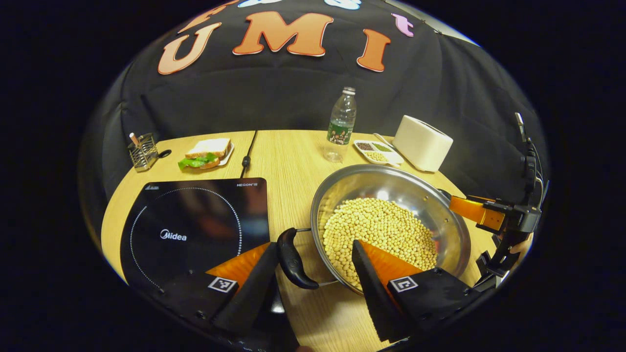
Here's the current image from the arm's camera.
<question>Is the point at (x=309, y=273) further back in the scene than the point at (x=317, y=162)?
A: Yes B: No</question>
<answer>B</answer>
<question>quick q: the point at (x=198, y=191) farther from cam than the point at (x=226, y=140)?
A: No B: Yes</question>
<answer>A</answer>
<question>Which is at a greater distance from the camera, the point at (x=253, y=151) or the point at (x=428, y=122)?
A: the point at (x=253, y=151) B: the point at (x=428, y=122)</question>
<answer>B</answer>
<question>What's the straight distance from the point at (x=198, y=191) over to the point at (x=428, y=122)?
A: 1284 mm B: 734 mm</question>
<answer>A</answer>
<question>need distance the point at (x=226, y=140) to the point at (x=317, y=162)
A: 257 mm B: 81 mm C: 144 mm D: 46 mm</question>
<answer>A</answer>
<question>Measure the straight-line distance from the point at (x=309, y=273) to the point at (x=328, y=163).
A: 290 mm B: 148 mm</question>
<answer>A</answer>
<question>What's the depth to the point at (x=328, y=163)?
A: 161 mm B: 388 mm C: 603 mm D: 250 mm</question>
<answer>B</answer>
